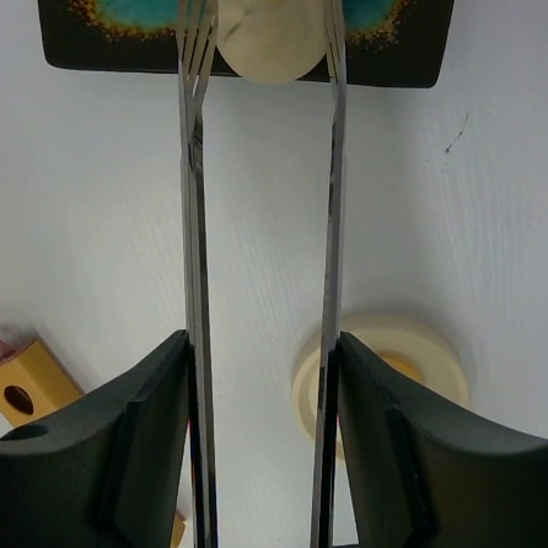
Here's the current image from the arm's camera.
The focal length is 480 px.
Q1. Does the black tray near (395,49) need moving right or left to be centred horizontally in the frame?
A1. left

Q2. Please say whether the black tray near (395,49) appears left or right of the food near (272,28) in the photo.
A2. right

